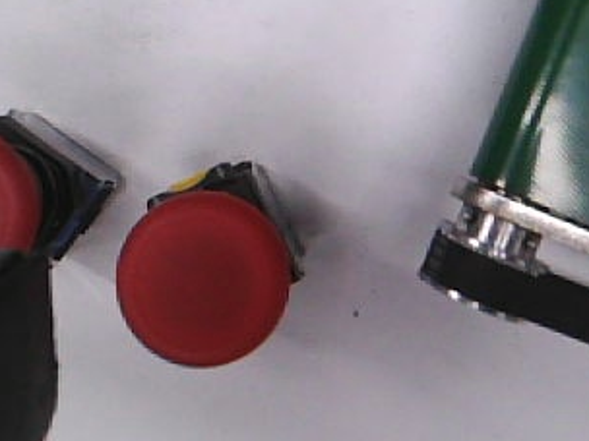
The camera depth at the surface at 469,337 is 289 mm.
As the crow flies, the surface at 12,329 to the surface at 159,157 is 186 mm.
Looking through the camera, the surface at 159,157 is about 288 mm away.
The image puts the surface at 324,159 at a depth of 285 mm.
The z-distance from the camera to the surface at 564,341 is 288 mm.
